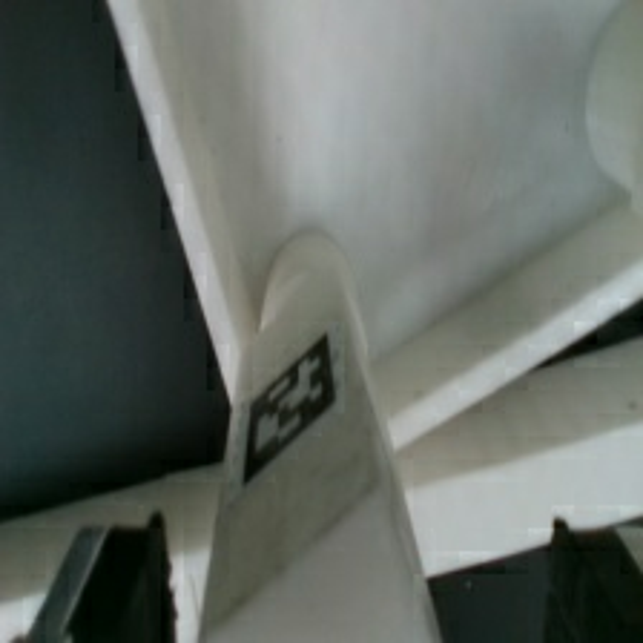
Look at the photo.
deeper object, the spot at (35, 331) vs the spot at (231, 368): the spot at (35, 331)
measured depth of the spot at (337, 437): 3.1 inches
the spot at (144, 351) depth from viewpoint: 6.3 inches
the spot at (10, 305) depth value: 6.0 inches
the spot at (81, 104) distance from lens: 5.6 inches
